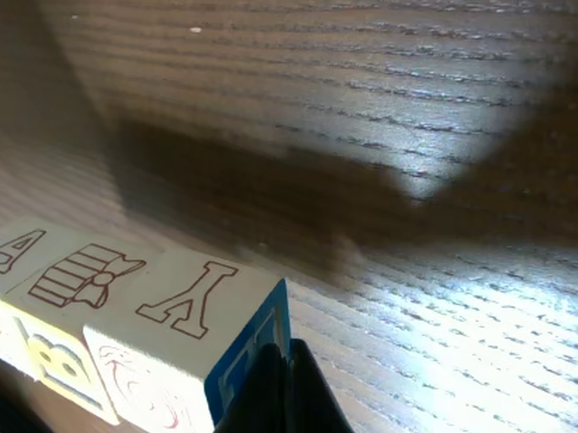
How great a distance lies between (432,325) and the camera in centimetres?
10.7

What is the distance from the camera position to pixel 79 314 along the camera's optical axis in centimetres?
9.7

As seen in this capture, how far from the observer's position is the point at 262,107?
11.0cm

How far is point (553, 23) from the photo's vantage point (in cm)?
7.2

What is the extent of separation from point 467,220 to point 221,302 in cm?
5.3

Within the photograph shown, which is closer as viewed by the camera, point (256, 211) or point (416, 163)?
point (416, 163)

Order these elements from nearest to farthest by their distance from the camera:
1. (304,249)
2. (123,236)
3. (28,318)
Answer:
(28,318)
(304,249)
(123,236)

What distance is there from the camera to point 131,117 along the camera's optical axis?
5.48 inches

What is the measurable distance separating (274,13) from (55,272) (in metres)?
0.081

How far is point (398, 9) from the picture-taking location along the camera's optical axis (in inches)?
3.29

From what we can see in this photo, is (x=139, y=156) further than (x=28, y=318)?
Yes

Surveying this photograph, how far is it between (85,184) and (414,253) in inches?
5.03

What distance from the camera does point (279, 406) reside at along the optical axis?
6.9 cm

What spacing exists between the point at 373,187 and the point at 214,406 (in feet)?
0.182

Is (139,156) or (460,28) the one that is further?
(139,156)

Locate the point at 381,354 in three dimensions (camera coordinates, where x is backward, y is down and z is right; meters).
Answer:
(-0.120, 0.036, 0.024)

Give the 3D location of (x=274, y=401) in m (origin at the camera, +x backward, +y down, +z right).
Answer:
(-0.069, 0.028, -0.002)

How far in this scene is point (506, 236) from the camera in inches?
3.52

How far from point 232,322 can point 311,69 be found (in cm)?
5.6

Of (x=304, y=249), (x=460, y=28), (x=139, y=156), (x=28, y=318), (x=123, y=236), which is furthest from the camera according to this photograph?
(x=123, y=236)

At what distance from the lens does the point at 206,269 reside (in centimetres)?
10.5

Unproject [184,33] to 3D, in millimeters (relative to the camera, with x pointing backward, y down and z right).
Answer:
(-114, -47, -26)

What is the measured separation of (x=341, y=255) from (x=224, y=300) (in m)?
0.033
